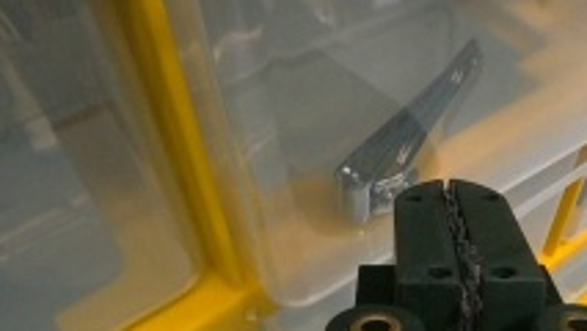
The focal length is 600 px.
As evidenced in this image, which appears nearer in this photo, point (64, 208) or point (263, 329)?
point (64, 208)

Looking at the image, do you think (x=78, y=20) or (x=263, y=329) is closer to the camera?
(x=78, y=20)

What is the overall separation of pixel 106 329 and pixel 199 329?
0.050 ft

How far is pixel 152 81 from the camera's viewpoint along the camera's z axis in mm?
81

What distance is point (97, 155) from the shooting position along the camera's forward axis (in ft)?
0.28

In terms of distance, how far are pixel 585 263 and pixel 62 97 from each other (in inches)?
8.98

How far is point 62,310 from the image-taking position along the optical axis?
9.7cm

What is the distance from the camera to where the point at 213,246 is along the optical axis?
0.342ft

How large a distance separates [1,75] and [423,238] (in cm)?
6.0

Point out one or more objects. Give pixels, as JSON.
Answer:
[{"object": "metal nail clipper", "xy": [403, 144]}, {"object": "clear drawer", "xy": [412, 62]}]

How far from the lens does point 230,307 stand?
11.1cm

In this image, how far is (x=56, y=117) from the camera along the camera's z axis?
79 millimetres

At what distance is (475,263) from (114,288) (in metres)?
0.06

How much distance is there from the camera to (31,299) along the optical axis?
93 mm

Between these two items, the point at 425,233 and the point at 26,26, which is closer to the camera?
the point at 26,26

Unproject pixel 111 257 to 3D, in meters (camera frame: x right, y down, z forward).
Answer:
(-0.027, 0.014, 0.096)

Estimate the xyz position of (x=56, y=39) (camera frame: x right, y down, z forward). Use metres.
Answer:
(-0.026, -0.014, 0.073)

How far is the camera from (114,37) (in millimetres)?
77
